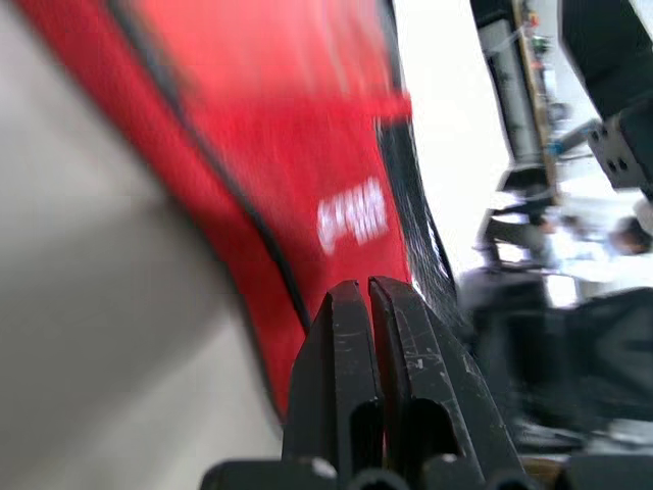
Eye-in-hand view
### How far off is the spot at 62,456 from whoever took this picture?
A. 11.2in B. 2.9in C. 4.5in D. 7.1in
B

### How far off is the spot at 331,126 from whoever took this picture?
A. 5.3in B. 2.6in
A

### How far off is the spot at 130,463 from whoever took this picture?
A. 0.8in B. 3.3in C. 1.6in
B

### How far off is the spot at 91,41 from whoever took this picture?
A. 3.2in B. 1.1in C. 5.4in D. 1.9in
A

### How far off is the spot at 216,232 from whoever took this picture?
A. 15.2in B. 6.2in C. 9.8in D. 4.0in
D

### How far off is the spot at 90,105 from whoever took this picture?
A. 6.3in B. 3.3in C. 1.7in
B

